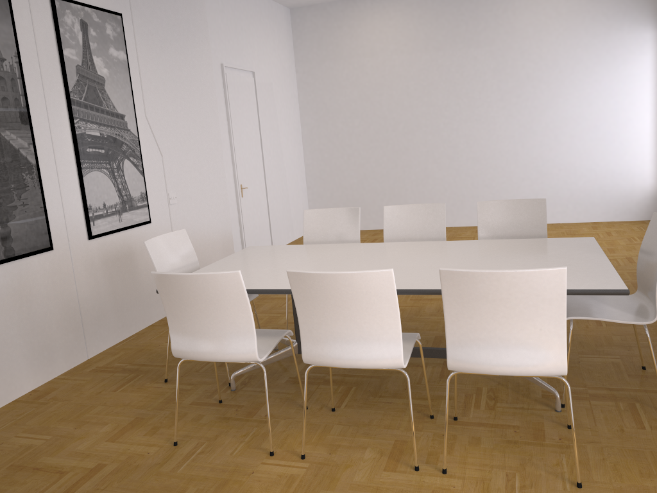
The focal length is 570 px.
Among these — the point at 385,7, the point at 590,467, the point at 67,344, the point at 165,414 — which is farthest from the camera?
the point at 385,7

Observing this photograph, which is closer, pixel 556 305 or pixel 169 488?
pixel 556 305

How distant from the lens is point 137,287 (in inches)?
191

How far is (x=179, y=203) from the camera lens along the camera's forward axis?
217 inches

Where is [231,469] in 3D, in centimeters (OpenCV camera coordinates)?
(-45, 109, 265)

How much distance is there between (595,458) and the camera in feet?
8.15

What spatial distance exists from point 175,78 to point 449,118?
4.34 m

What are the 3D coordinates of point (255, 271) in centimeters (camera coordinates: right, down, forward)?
(-44, 23, 344)

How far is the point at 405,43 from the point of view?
835cm

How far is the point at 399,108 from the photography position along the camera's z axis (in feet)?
28.0

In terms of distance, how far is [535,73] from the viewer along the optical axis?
310 inches

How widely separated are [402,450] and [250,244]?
482 centimetres

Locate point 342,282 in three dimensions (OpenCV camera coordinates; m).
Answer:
(0.06, 0.20, 2.39)

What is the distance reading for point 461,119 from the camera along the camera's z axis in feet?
27.2

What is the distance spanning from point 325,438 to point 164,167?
330 centimetres

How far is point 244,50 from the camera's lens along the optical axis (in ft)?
23.9

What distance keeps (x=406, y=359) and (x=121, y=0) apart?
3.94m

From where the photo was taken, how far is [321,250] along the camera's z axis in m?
3.94

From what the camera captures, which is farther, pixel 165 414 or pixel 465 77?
pixel 465 77

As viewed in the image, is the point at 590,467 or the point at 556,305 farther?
the point at 590,467

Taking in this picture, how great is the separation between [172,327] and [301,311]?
706 mm

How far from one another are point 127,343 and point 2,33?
240 centimetres

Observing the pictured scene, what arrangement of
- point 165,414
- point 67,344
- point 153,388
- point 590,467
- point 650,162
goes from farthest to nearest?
1. point 650,162
2. point 67,344
3. point 153,388
4. point 165,414
5. point 590,467
